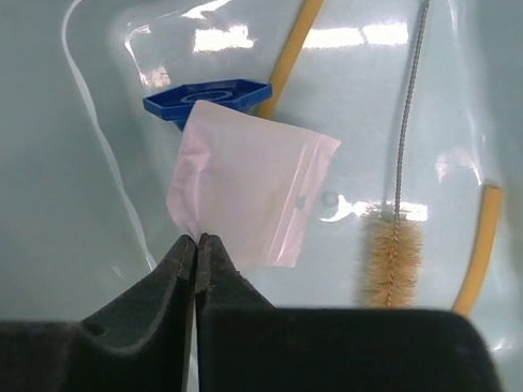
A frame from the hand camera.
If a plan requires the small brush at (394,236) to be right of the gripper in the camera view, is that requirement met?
yes
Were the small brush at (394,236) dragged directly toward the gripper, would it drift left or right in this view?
left
